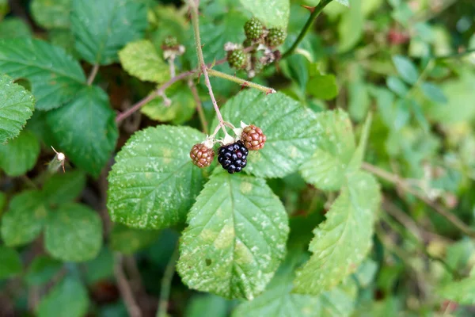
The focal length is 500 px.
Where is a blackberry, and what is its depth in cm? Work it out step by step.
Location: (233, 157)
Opposite edges: (225, 169), (242, 143)
Size in the image = √((242 − 225)² + (169 − 143)²) = 31 px
Physical size ≈ 1.6 cm
Distance from the camera = focal length × physical size ÷ size in the image = 500 × 1.6 ÷ 31 = 25.8 cm
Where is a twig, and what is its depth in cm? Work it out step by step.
Location: (241, 82)
Opposite edges: (208, 70), (275, 92)
Size in the image = √((275 − 208)² + (92 − 70)²) = 71 px
Physical size ≈ 3.6 cm
Distance from the camera = focal length × physical size ÷ size in the image = 500 × 3.6 ÷ 71 = 25.4 cm
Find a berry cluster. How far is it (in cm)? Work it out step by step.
Location: (229, 149)
Opposite edges: (191, 161), (265, 137)
Size in the image = √((265 − 191)² + (161 − 137)²) = 78 px
Physical size ≈ 3.9 cm
Distance from the camera = focal length × physical size ÷ size in the image = 500 × 3.9 ÷ 78 = 25.0 cm
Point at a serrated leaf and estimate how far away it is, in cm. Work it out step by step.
Location: (233, 237)
Opposite edges: (214, 292), (252, 177)
Size in the image = √((252 − 214)² + (292 − 177)²) = 121 px
Physical size ≈ 6.7 cm
Distance from the camera = focal length × physical size ÷ size in the image = 500 × 6.7 ÷ 121 = 27.7 cm
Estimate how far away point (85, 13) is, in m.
0.327
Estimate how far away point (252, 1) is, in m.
0.249
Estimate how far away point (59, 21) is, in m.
0.376
